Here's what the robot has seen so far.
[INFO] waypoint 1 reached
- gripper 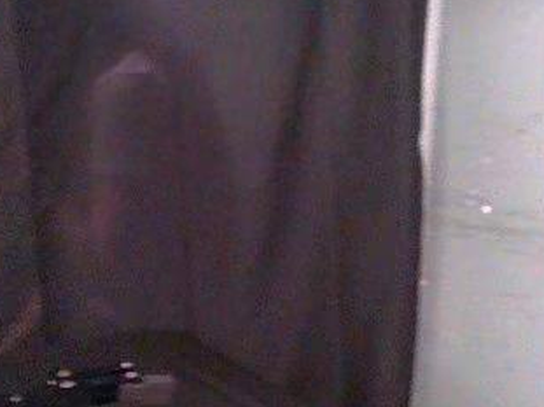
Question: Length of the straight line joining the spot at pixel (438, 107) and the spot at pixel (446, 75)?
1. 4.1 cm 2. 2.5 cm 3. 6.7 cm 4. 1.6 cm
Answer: 1

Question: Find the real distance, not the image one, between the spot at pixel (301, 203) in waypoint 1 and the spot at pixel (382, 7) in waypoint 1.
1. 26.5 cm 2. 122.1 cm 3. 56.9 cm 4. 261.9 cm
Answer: 1

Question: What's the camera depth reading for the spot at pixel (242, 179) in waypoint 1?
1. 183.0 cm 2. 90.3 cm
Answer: 2

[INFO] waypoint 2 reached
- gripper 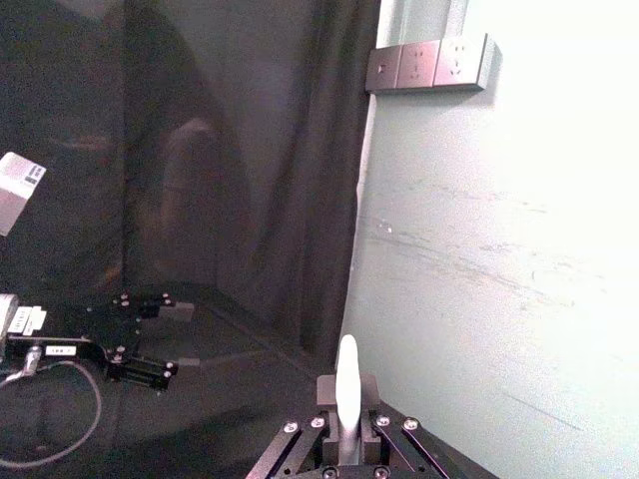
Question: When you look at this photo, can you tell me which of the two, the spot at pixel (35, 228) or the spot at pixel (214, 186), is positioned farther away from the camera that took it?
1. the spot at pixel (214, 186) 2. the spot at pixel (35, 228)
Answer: 1

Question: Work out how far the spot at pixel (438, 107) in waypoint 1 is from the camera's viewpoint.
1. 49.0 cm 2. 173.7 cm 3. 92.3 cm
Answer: 3

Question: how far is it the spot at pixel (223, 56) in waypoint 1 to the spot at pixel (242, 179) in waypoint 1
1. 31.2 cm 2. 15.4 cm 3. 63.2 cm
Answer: 2

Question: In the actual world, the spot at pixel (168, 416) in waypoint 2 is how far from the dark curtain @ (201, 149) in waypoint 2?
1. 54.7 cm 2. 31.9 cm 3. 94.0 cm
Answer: 1

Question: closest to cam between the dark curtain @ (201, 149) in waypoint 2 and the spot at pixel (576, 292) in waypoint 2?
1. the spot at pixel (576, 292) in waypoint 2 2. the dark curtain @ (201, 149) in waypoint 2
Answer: 1

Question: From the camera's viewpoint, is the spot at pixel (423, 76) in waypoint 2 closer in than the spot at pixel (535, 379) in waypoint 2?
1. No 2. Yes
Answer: 1

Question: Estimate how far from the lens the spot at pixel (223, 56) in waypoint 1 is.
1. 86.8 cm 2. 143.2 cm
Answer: 1

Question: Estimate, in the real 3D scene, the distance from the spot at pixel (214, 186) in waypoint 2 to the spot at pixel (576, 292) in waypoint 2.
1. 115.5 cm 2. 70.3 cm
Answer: 2

